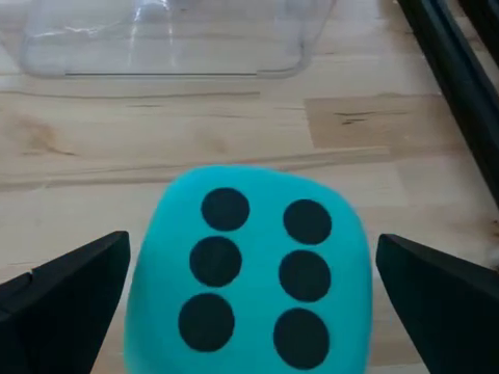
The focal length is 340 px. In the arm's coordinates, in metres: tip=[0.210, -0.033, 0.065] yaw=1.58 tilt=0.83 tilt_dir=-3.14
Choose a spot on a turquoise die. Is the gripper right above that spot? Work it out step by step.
Turquoise die: at (250, 270)
Spot straight below the gripper: (255, 245)
Offset right in the image ≈ -0.002 m
Offset up in the image ≈ -0.008 m
Image right, in the arm's axes = (cos(yaw), sin(yaw)) = (cos(1.58), sin(1.58)) = (-0.009, 1.000)
Image up, in the arm's axes = (-sin(yaw), cos(yaw)) = (-1.000, -0.009)
Move = offset right × image right + offset up × image up = -0.002 × (-0.009, 1.000) + (-0.008) × (-1.000, -0.009) = (0.008, -0.002) m
Target = tip + move = (0.210, -0.033) + (0.008, -0.002) = (0.218, -0.035) m
Length of the move = √(0.008² + (-0.002)²) = 0.008 m
Lined up (within 0.02 m)? 0.008 < 0.02, so yes
